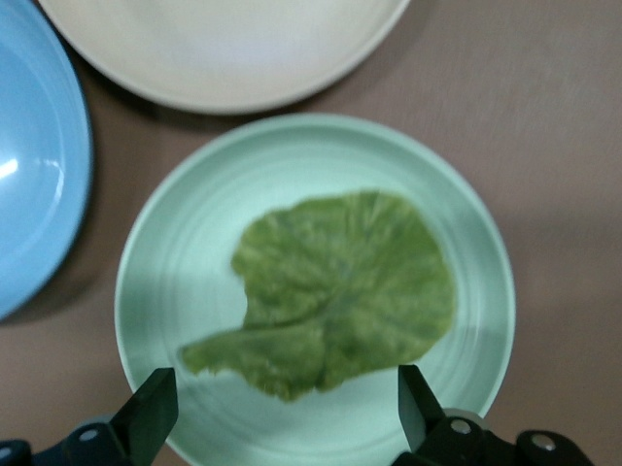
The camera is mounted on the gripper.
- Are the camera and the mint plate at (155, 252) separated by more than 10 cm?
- Yes
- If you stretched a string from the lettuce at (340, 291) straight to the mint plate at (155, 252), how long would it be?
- Approximately 9.5 cm
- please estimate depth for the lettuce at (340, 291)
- Approximately 19.5 cm
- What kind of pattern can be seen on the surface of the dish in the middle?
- Faint concentric rings
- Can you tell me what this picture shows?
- A robot gripper hovers over a pale green plate holding a leafy green piece that looks like lettuce, with parts of a blue plate and an off-white plate nearby on a brownish surface.
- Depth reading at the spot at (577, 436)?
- Approximately 21.1 cm
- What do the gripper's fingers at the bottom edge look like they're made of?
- They look like black plastic or painted metal, held with screws.
